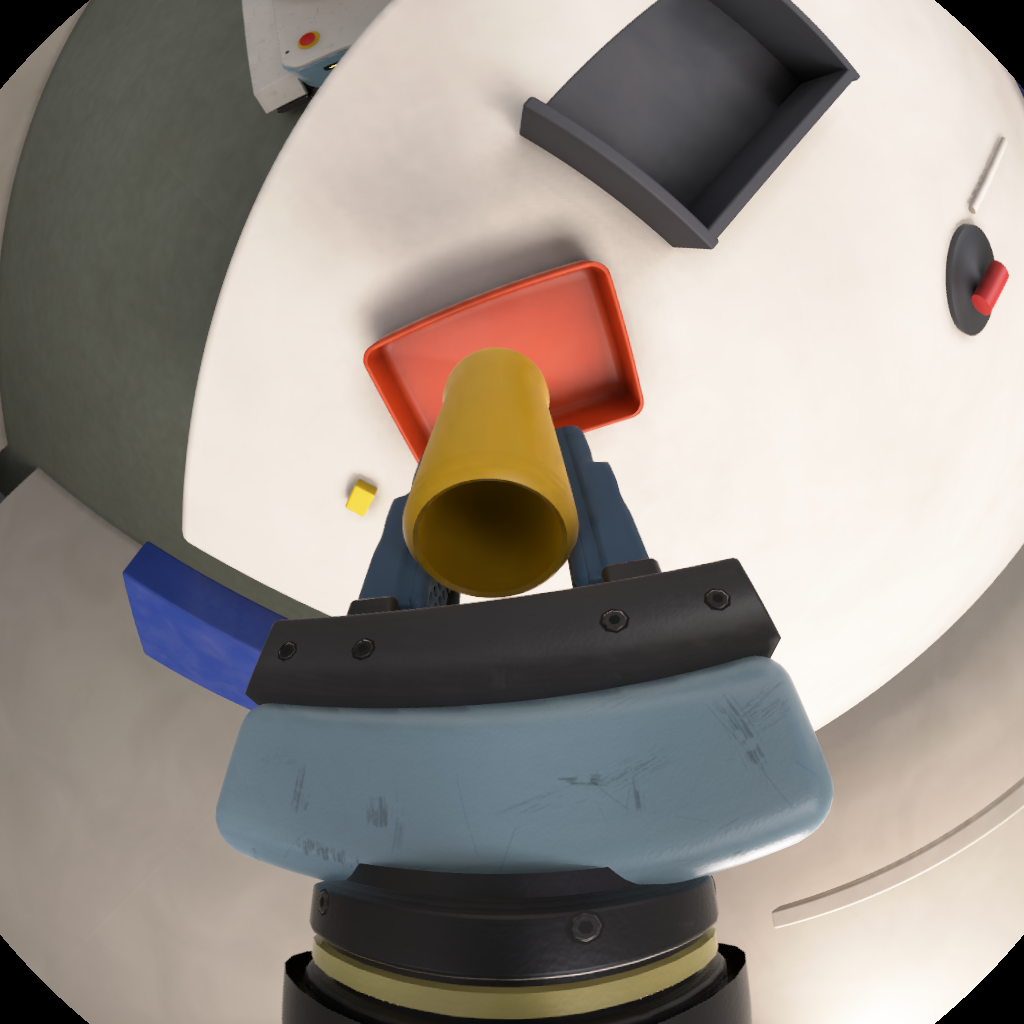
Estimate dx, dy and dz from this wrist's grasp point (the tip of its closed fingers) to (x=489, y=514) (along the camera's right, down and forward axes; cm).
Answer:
(-0.5, 1.7, -2.7)

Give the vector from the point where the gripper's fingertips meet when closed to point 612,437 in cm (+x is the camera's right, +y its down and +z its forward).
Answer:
(7.6, -3.9, 13.2)

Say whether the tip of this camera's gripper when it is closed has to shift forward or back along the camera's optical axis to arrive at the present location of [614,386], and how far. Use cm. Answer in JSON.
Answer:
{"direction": "forward", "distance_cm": 10.6}

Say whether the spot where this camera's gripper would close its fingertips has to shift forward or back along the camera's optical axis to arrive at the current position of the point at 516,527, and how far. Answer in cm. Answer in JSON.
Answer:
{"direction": "back", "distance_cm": 3.4}

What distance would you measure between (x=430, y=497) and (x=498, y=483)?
63 mm

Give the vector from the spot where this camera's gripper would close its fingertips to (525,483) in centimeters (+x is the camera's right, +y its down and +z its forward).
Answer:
(0.5, 1.1, -7.5)

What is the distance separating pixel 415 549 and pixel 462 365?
90mm

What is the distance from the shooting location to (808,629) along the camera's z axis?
46.5cm

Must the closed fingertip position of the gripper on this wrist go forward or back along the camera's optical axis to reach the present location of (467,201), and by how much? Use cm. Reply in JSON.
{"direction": "forward", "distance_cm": 3.4}

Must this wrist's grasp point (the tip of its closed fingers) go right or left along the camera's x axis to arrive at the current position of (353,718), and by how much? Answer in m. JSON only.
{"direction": "left", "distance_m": 0.022}

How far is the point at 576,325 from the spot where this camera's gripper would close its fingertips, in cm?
13.7

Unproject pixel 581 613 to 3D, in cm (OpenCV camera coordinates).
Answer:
(1.1, 1.6, 6.3)

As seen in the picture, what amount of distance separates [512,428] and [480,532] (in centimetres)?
3.8

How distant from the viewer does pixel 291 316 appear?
0.22 m

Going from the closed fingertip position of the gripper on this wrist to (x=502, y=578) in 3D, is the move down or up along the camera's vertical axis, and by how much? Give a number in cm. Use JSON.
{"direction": "down", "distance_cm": 3.3}

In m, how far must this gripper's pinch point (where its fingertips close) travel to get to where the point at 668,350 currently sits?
0.17

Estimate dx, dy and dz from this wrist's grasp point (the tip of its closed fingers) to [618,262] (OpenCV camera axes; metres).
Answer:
(0.069, -0.139, 0.057)

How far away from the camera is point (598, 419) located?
0.25 m

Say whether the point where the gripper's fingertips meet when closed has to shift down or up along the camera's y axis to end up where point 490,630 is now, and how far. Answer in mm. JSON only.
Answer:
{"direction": "down", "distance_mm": 36}

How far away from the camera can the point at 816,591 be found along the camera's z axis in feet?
1.35
